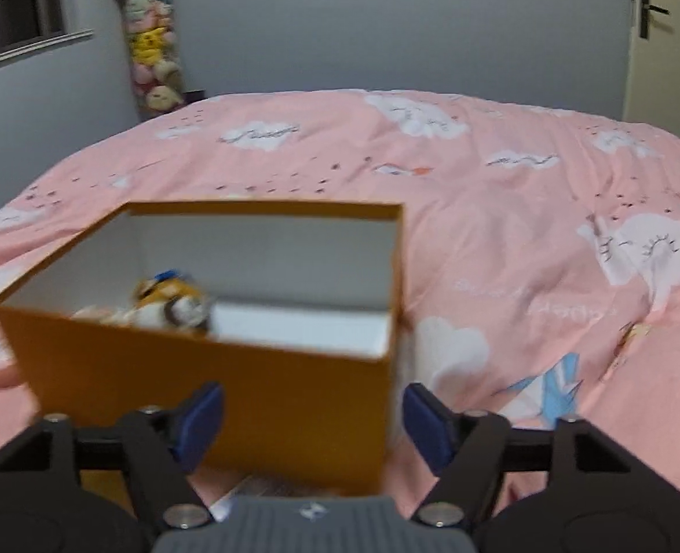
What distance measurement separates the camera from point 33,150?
1.435 metres

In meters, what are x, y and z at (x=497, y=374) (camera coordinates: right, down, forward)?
(0.121, 0.074, 0.312)

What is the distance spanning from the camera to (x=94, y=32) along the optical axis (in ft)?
5.474

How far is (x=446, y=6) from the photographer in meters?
1.734

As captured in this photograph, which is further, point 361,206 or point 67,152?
point 67,152

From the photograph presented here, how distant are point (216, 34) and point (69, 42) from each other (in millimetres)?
792

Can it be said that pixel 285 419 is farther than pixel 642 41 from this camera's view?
No

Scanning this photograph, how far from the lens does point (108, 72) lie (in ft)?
6.000

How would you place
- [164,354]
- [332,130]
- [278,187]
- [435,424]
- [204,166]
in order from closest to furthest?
1. [435,424]
2. [164,354]
3. [278,187]
4. [204,166]
5. [332,130]

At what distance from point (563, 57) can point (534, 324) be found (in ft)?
6.503

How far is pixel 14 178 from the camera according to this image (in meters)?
1.358

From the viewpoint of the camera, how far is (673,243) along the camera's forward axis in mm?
430

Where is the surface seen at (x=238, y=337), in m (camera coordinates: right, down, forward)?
(-0.098, 0.058, 0.408)

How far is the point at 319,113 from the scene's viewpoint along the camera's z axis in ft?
2.944

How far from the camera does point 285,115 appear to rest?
89.8 centimetres

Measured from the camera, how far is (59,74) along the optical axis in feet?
4.919

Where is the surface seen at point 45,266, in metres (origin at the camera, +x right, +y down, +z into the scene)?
(-0.253, -0.010, 0.313)

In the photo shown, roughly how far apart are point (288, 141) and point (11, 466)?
82.5 centimetres

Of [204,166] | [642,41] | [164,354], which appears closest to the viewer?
[164,354]

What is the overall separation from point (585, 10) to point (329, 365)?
2.224m

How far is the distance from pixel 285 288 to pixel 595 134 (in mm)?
927

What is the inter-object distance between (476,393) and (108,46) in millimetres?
2337

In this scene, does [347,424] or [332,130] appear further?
[332,130]
